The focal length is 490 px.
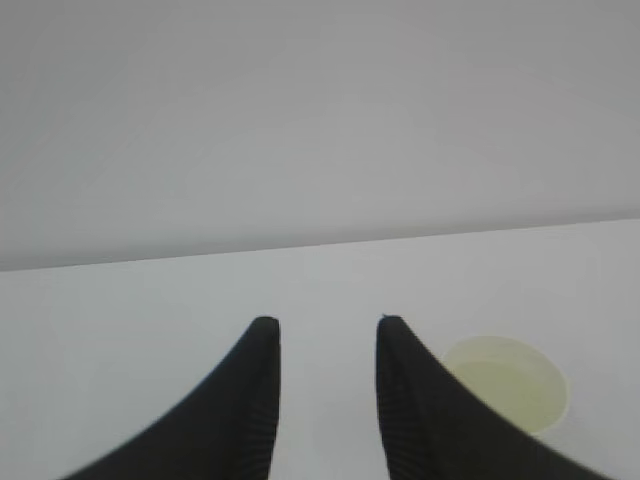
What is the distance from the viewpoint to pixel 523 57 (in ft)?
1.535

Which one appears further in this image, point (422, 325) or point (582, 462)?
point (422, 325)

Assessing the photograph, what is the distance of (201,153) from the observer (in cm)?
47.9

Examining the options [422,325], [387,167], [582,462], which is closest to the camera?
[582,462]

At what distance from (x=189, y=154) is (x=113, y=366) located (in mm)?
202

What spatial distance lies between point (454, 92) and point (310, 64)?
14.5cm

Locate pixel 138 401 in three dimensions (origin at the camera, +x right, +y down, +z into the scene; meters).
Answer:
(-0.134, 0.132, 0.367)

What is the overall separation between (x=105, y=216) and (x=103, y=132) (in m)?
0.096

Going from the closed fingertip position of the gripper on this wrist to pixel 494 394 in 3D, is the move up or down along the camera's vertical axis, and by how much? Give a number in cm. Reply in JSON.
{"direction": "down", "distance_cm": 7.7}

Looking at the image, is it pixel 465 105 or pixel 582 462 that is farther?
pixel 465 105

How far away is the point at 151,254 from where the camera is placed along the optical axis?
1.782ft

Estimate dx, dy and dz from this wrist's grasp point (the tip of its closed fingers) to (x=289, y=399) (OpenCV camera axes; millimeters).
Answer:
(-25, 101, 251)

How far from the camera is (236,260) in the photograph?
51.8 cm

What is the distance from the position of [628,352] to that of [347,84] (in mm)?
337

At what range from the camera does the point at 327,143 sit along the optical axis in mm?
491

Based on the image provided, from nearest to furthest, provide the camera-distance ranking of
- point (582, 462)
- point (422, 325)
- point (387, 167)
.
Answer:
point (582, 462), point (422, 325), point (387, 167)

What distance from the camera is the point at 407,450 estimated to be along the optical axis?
0.085 metres

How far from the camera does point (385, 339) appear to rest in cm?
10.4

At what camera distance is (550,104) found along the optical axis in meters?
0.501

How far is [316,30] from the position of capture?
42.2 cm

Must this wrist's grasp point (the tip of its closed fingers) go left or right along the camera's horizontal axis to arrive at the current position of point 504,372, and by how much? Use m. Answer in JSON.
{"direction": "right", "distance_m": 0.116}

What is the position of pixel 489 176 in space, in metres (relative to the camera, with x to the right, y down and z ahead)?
(0.186, -0.052, 0.543)

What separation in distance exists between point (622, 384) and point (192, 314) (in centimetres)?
36.1

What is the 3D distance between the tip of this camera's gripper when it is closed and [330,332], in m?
0.318

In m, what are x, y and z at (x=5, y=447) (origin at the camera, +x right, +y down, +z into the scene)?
(-0.212, 0.151, 0.333)

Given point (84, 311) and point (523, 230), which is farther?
point (523, 230)

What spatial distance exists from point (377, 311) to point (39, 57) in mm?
360
